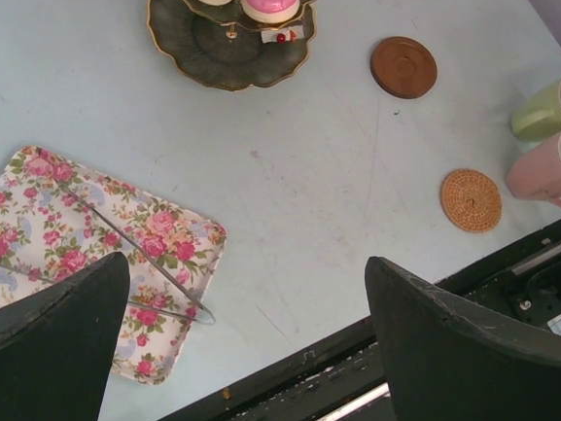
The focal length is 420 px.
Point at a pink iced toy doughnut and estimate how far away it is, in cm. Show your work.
Pixel: (271, 3)
Endpoints: (242, 2), (299, 2)
Size in pixels = 299 - 242 = 57 px
Physical size ≈ 6.8 cm
Distance from the camera = focal length · physical size / size in pixels = 420 · 6.8 / 57 = 50.1 cm
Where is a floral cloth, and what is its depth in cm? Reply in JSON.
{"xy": [33, 238], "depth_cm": 52.0}
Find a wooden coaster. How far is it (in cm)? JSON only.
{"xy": [472, 199], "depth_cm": 61.7}
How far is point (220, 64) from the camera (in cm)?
61.6
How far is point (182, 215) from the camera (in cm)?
55.2
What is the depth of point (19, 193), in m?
0.53
